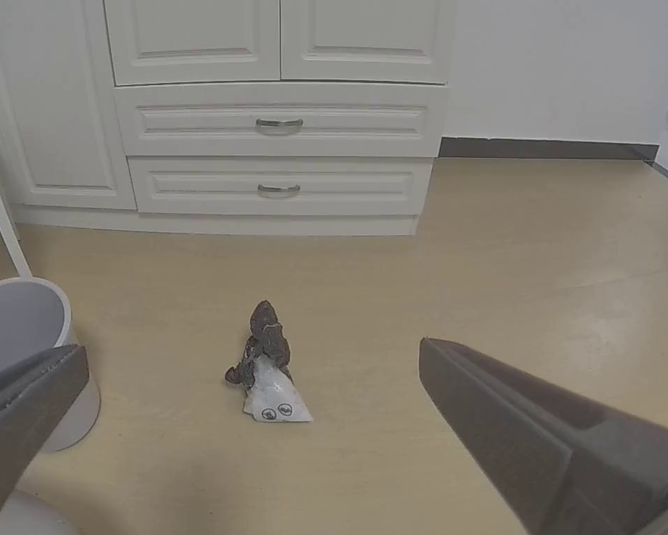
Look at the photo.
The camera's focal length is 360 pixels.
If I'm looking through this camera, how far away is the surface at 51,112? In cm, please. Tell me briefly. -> The surface at 51,112 sits about 67.1 centimeters away.
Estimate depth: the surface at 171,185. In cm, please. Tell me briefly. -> 86.2 centimeters, roughly.
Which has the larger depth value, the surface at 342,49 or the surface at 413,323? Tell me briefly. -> The surface at 413,323 is the more distant one.
